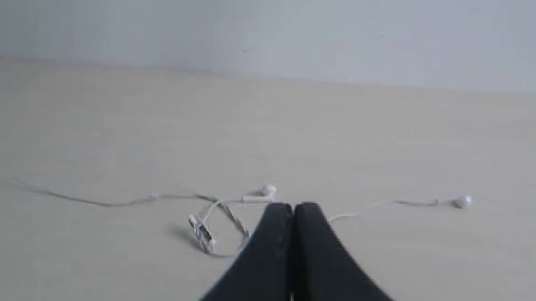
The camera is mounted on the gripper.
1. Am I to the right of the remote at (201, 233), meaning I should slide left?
yep
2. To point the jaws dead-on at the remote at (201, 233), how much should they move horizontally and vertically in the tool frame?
It's 75 millimeters left and 172 millimeters down in the gripper's frame.
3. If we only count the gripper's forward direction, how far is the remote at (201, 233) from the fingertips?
241 millimeters from the fingertips.
